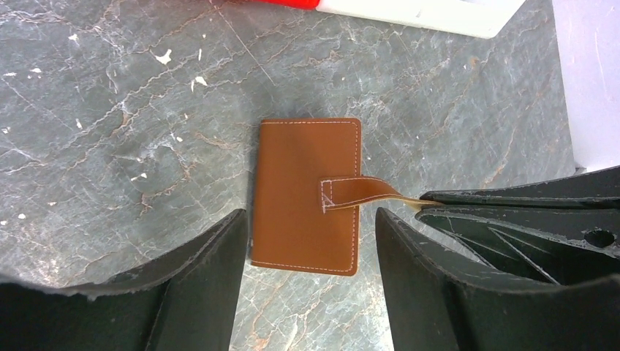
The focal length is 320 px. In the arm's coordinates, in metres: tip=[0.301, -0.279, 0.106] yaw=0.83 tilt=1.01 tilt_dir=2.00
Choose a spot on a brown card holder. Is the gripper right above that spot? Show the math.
Brown card holder: pixel (313, 186)
Spot straight below the gripper: (242, 203)
Gap right in the image ≈ 0.033 m
Gap up in the image ≈ 0.013 m
Image right, in the arm's axes = (cos(yaw), sin(yaw)) = (cos(0.83), sin(0.83)) = (0.675, 0.738)
Image up, in the arm's axes = (-sin(yaw), cos(yaw)) = (-0.738, 0.675)
Move = gap right · image right + gap up · image up = 0.033 · (0.675, 0.738) + 0.013 · (-0.738, 0.675) = (0.013, 0.033) m
New position = tip + move = (0.301, -0.279) + (0.013, 0.033) = (0.314, -0.246) m
Distance to move = √(0.013² + 0.033²) = 0.035 m
Lined up (within 0.02 m)? 0.035 ≥ 0.02, so no
